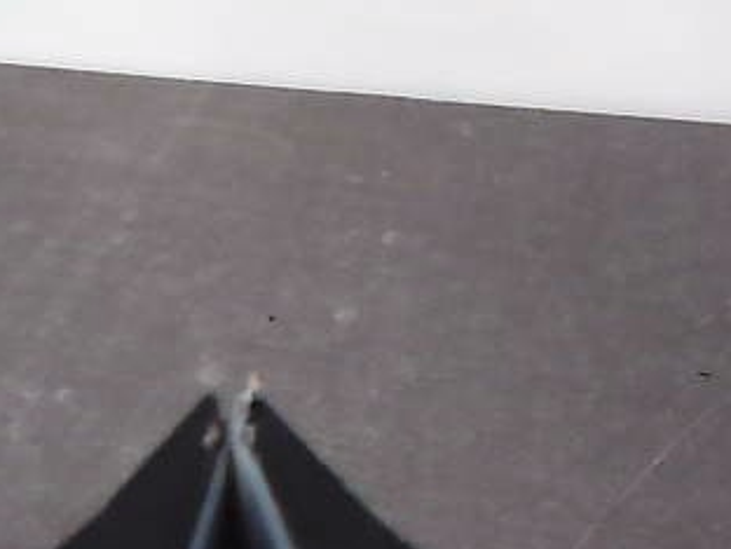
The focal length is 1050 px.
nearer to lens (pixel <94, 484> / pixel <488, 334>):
pixel <94, 484>
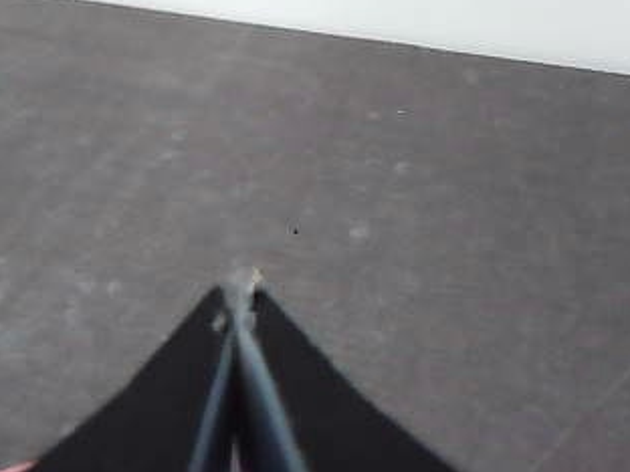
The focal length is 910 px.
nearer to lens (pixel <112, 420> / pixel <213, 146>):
pixel <112, 420>
